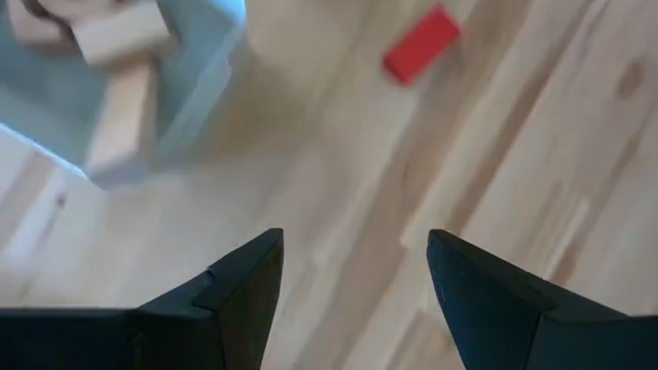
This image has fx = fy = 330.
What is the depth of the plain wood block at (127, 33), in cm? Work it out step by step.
Actual size ~ 6.1 cm
Opposite edges: (81, 47), (166, 22)
Apparent size = sqrt((166 - 81)**2 + (47 - 22)**2) = 89 px
Depth = focal length * actual size / apparent size = 330 * 6.1 / 89 = 22.6 cm
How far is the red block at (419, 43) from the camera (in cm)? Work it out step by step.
Actual size ~ 2.9 cm
Opposite edges: (409, 33), (434, 58)
Apparent size = sqrt((434 - 409)**2 + (58 - 33)**2) = 35 px
Depth = focal length * actual size / apparent size = 330 * 2.9 / 35 = 27.3 cm
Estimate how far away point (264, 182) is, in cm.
27.1
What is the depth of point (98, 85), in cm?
25.9
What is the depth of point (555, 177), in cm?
28.7
